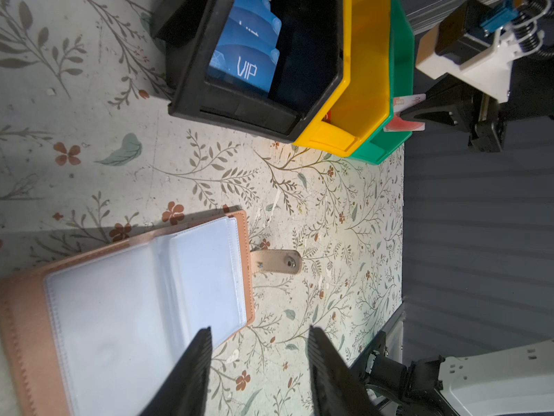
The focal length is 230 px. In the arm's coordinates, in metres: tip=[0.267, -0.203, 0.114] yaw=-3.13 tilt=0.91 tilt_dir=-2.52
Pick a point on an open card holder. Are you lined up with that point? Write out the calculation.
Open card holder: at (127, 306)
Where the gripper would land if lowered vertically: (159, 287)
Offset right in the picture ≈ -0.019 m
Offset up in the picture ≈ -0.008 m
Picture right, in the arm's axes = (cos(yaw), sin(yaw)) = (cos(-3.13), sin(-3.13)) = (-1.000, -0.012)
Picture up, in the arm's axes = (-sin(yaw), cos(yaw)) = (0.012, -1.000)
Move = offset right × picture right + offset up × picture up = -0.019 × (-1.000, -0.012) + (-0.008) × (0.012, -1.000) = (0.019, 0.008) m
New position = tip + move = (0.267, -0.203) + (0.019, 0.008) = (0.286, -0.195) m
Length of the move = √(0.019² + 0.008²) = 0.021 m
Lined up (within 0.02 m)? 0.021 ≥ 0.02, so no
